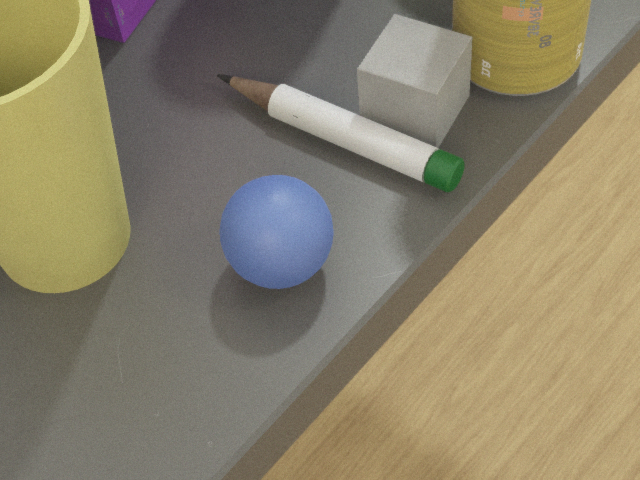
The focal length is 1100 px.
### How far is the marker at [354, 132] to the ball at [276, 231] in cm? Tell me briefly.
7.2 cm

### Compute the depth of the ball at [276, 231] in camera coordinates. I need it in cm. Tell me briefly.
Roughly 36.5 cm from the viewpoint.

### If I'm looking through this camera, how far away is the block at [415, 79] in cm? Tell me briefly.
Depth: 40.6 cm.

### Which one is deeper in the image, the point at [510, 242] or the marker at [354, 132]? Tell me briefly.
The point at [510, 242].

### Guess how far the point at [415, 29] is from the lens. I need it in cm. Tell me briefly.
Estimated at 42.1 cm.

